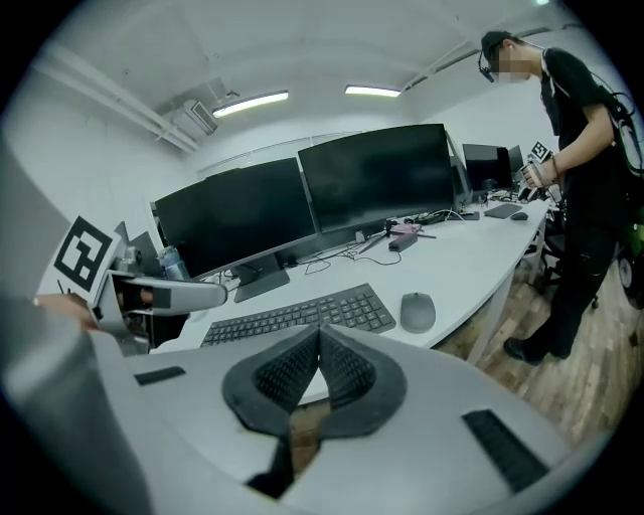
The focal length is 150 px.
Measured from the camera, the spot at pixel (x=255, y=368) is 5.3 cm away.
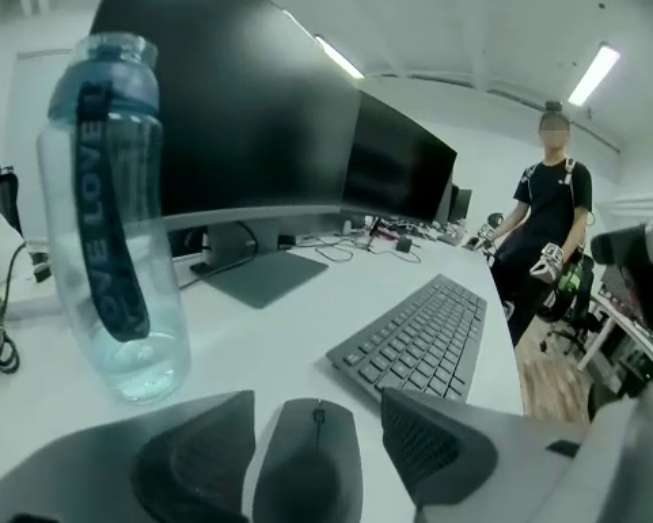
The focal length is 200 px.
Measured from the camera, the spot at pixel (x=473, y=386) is 18.2 cm away.
